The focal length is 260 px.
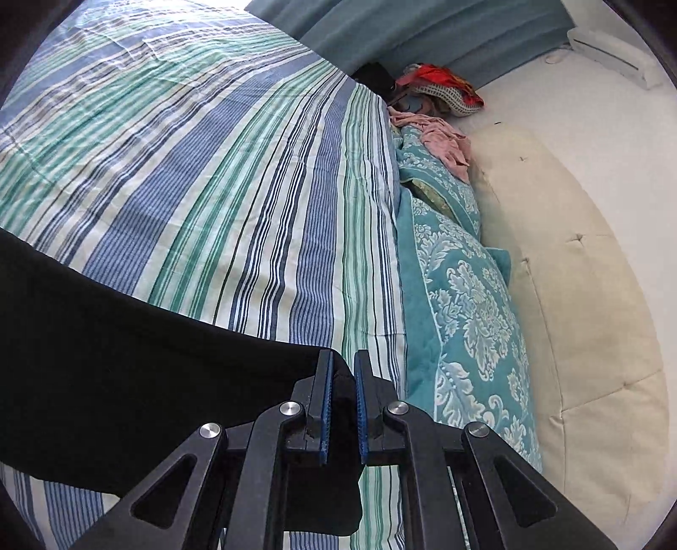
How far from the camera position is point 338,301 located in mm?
328

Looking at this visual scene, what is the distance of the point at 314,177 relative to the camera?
1.324ft

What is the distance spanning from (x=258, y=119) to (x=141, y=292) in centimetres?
36.0

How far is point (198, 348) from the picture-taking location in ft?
0.51

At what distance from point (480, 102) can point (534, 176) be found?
1139 mm

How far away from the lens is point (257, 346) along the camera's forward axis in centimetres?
16.0

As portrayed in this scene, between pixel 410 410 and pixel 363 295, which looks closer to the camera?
pixel 410 410

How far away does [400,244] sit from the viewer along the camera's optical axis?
46.5cm

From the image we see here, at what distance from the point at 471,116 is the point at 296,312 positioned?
1.88m

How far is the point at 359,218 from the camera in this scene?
0.44 metres

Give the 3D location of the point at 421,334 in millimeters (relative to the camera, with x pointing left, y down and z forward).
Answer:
(-112, 62, 358)

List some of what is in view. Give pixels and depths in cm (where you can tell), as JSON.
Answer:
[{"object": "cream padded headboard", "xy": [583, 275]}, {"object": "bed cover", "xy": [211, 169], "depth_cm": 26.8}]

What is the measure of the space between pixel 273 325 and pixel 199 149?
246 mm

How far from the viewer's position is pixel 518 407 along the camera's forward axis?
310 mm

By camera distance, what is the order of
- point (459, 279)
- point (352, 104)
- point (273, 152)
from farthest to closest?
point (352, 104), point (459, 279), point (273, 152)

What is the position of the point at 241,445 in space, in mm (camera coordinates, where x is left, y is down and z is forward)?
(30, 46, 64)

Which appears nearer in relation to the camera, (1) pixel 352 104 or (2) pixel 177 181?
(2) pixel 177 181

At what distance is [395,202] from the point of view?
531 mm
